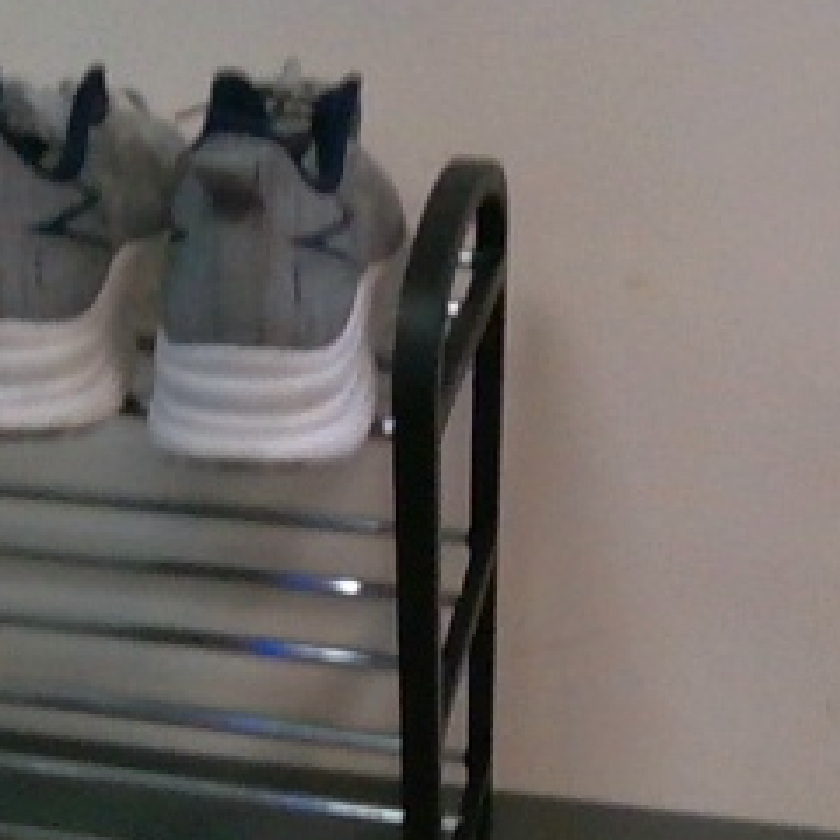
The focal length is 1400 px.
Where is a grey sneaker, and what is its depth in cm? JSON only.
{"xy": [50, 176], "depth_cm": 54.4}
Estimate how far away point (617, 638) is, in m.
0.762
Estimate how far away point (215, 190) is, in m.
0.528
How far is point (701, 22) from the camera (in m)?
0.600
